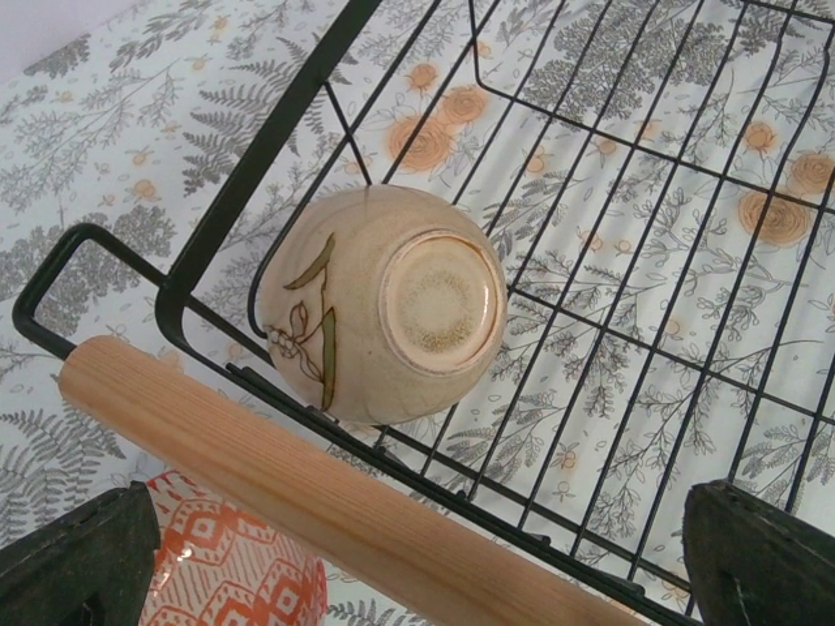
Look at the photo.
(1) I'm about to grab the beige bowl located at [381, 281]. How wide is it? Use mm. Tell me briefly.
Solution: The beige bowl located at [381, 281] is roughly 104 mm across.
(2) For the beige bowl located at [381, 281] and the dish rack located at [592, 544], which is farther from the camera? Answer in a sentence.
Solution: Of the beige bowl located at [381, 281] and the dish rack located at [592, 544], the more distant from the viewpoint is the dish rack.
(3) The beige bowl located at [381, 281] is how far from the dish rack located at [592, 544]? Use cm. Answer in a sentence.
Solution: The segment joining the dish rack located at [592, 544] and the beige bowl located at [381, 281] has a length of 17.6 cm.
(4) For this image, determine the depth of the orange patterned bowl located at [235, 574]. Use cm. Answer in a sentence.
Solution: The orange patterned bowl located at [235, 574] has a depth from the camera of 28.7 cm.
